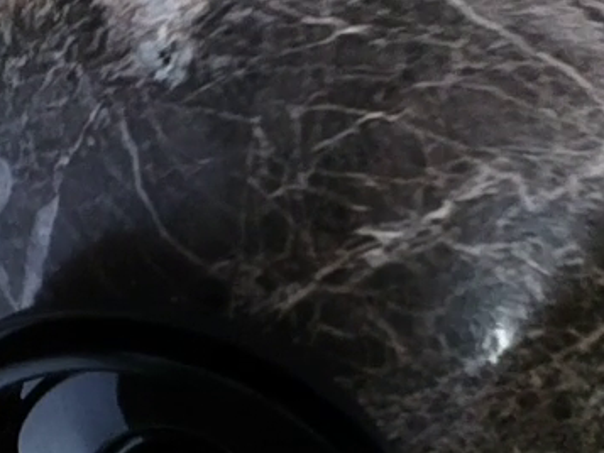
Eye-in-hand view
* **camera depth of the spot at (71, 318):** 0.076 m.
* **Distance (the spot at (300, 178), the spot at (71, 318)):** 0.038 m.
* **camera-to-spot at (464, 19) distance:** 0.076 m.
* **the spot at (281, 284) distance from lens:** 0.087 m.
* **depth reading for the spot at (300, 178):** 0.083 m.
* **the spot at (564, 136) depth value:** 0.078 m.
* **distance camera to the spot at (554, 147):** 0.079 m.
